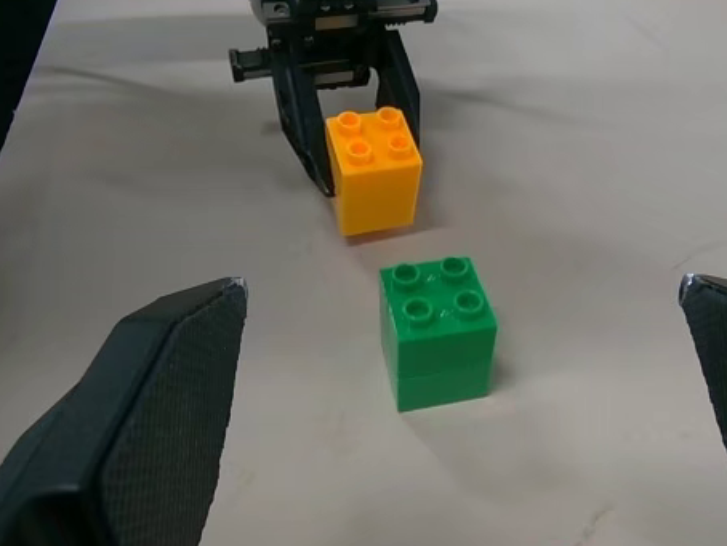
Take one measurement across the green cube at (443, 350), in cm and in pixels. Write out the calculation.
Physical size ≈ 4.8 cm
Endpoints: (426, 261), (453, 403)
Size in pixels = √((453 - 426)² + (403 - 261)²) = 145 px
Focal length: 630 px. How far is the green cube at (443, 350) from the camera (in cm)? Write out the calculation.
Distance from the camera = focal length · physical size / size in pixels = 630 · 4.8 / 145 = 20.9 cm
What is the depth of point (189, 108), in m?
0.34
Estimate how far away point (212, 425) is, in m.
0.08
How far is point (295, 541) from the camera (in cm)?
17.5
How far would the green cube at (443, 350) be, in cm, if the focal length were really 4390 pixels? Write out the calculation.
Distance from the camera = focal length · physical size / size in pixels = 4390 · 4.8 / 145 = 145.3 cm
